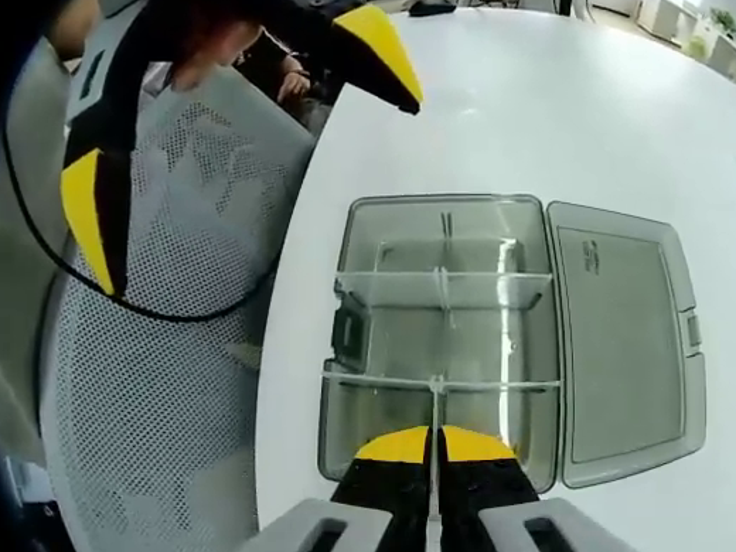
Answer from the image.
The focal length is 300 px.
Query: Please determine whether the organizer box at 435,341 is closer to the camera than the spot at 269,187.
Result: yes
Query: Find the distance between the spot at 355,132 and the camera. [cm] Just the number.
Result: 29.0
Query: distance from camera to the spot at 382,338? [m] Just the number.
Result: 0.191
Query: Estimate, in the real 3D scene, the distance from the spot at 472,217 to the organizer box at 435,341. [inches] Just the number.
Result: 3.2
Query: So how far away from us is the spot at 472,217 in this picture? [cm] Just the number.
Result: 17.8
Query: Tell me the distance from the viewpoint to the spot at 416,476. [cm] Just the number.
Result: 6.8
